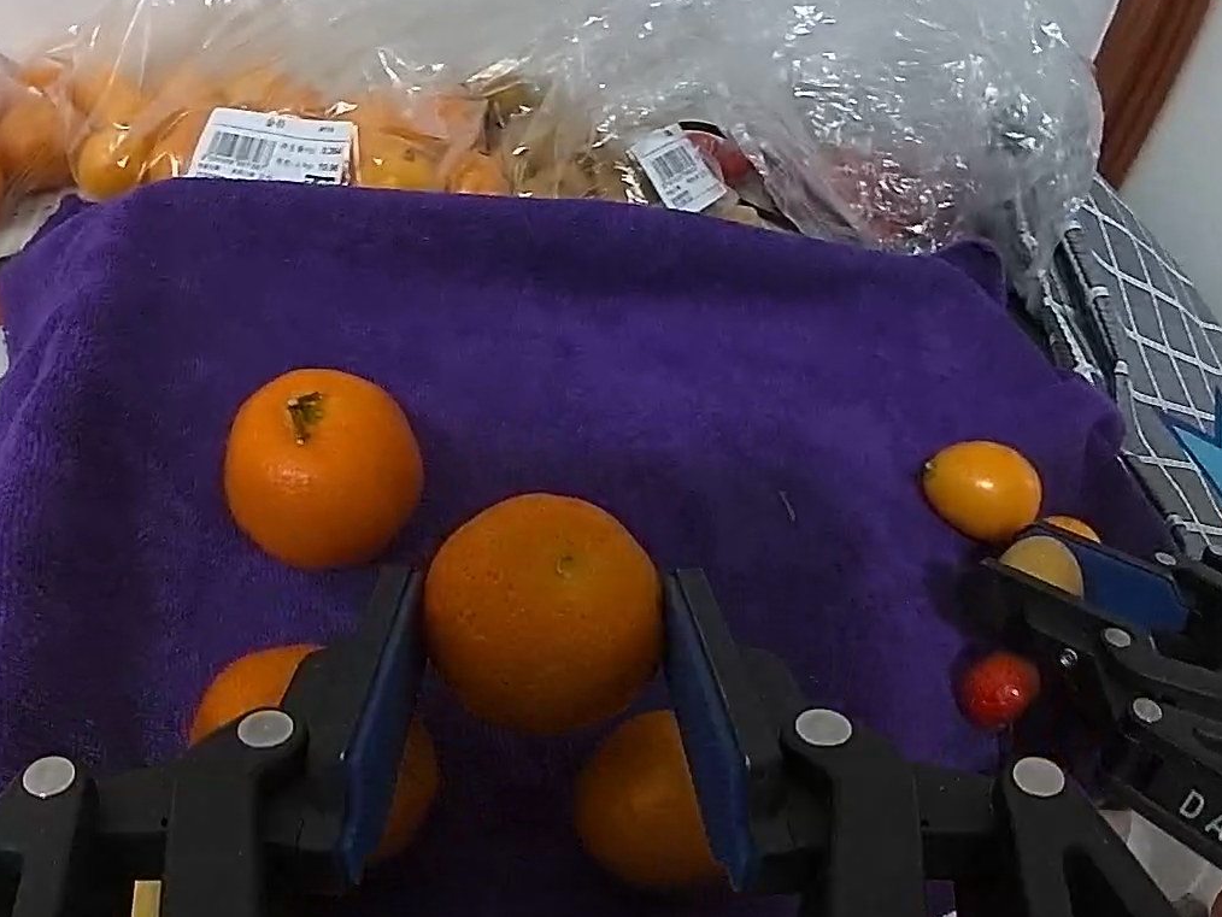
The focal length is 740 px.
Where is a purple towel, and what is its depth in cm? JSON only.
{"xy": [751, 397], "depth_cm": 23.3}
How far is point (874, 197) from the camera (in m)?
0.311
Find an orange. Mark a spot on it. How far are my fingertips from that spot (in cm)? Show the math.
Where the fingertips would meet: at (542, 588), depth ≈ 13.1 cm
Orange: at (544, 598), depth ≈ 10.4 cm
Forward = object depth − fingertip depth = 10.4 − 13.1 = -2.7 cm
Right of the fingertips ≈ 0.0 cm
Down from the fingertips ≈ -0.6 cm
Straight-line distance = √(forward² + right² + down²) = √((-2.7)² + 0.0² + (-0.6)²) = 2.8 cm
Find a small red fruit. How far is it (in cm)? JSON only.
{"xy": [1006, 680], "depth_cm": 15.1}
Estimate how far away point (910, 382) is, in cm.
25.7
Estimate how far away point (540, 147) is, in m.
0.273
